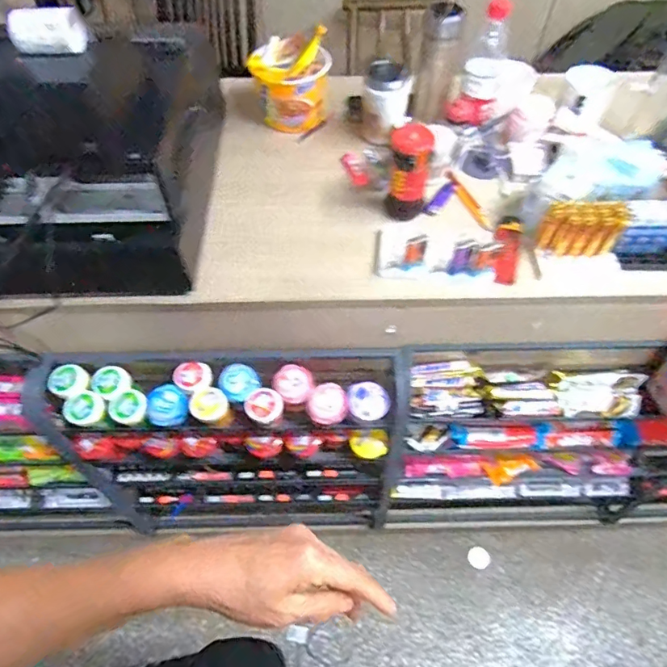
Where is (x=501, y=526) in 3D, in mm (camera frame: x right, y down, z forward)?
(459, 525, 1315)

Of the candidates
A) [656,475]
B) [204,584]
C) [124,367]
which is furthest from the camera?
[656,475]

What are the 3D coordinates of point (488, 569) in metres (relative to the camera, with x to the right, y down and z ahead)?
(0.418, 0.635, 1.296)

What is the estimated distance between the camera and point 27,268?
63.7 cm

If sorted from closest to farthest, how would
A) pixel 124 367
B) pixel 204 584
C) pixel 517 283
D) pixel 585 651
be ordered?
pixel 204 584 < pixel 517 283 < pixel 124 367 < pixel 585 651

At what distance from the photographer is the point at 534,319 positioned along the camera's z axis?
0.742m

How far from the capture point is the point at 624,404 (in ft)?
2.770

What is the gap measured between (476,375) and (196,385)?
474 mm

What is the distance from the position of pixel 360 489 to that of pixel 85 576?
32.07 inches

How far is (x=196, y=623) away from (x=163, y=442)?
65.9 centimetres

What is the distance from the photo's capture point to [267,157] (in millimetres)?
890

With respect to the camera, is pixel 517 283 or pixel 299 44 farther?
pixel 299 44

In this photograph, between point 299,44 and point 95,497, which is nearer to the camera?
point 299,44

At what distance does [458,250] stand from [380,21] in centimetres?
164.1

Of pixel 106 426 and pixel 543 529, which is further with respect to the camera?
pixel 543 529

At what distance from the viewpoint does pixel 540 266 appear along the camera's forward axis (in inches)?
28.56

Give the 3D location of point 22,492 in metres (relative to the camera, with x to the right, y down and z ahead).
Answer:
(-0.708, 0.363, 1.097)

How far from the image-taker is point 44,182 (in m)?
0.567

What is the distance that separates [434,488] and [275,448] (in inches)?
17.17

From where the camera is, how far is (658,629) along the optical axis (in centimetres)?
124.2

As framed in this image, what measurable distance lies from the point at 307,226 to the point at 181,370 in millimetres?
318

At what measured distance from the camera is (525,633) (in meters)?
1.227

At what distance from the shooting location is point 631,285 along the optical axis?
2.335 feet
